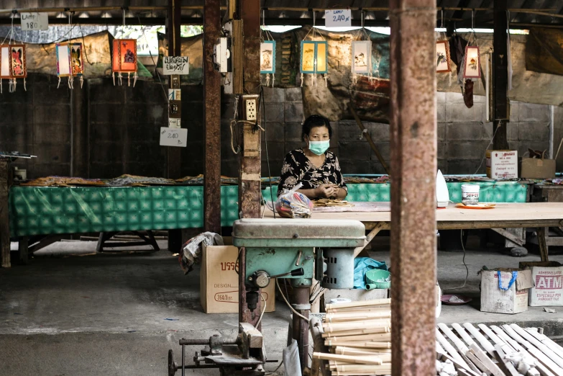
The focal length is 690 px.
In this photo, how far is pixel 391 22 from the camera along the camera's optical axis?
2906 mm

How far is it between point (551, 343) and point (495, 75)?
5.83 metres

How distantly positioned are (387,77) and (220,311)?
18.1 feet

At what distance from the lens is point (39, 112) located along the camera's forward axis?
12.0 meters

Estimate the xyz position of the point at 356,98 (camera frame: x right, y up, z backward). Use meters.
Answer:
(1.15, 1.38, -10.53)

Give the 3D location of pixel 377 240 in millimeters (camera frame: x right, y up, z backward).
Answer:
(1599, -884, -11461)

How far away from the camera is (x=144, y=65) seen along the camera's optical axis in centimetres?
1136

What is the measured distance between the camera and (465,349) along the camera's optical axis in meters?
5.07

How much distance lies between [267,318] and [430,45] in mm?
4026

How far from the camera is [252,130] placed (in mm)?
5449

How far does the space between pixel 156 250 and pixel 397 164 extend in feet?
26.6

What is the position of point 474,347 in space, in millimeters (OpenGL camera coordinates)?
(1435, -1182, -5086)

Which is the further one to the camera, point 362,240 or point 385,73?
point 385,73

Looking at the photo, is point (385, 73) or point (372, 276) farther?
point (385, 73)

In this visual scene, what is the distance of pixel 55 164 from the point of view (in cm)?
1209

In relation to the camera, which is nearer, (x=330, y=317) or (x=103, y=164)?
(x=330, y=317)

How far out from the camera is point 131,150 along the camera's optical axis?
484 inches

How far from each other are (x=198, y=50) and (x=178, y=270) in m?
3.76

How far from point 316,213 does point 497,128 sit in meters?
5.33

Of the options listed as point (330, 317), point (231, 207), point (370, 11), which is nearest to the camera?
point (330, 317)

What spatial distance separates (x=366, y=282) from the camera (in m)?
6.10

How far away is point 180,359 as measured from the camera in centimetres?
545

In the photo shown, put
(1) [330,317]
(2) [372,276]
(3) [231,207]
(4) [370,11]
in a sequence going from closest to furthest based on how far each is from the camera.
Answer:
1. (1) [330,317]
2. (2) [372,276]
3. (3) [231,207]
4. (4) [370,11]
